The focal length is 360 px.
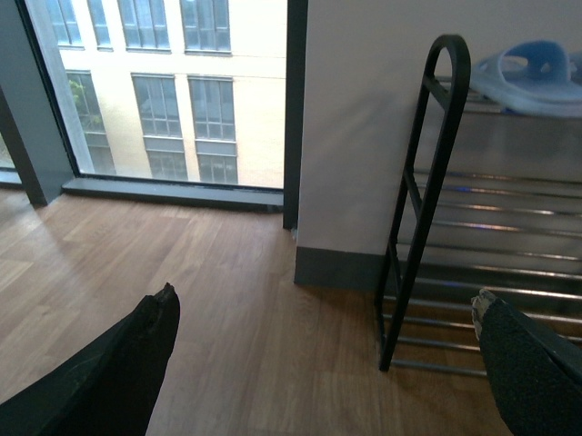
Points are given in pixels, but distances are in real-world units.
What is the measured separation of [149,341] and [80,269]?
3.261 ft

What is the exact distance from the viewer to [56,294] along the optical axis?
0.859 m

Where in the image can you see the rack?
(427, 181)

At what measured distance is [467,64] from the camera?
1.212 ft

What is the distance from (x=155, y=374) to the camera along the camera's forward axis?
0.285 feet

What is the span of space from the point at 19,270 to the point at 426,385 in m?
0.999

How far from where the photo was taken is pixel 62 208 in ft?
3.888

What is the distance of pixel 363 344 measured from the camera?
2.405 ft

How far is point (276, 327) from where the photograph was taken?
773mm

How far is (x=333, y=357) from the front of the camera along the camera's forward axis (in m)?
0.710

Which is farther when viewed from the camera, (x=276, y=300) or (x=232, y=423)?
(x=276, y=300)

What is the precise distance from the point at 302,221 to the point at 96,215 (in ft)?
2.438

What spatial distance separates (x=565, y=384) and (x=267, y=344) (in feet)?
2.330

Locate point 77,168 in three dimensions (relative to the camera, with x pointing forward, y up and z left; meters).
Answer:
(1.305, 0.198, 0.769)

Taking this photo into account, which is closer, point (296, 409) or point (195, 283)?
point (296, 409)

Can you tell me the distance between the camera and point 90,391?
63 mm

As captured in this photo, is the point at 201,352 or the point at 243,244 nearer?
the point at 201,352

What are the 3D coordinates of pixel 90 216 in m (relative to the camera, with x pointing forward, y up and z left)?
(1.143, 0.021, 0.633)
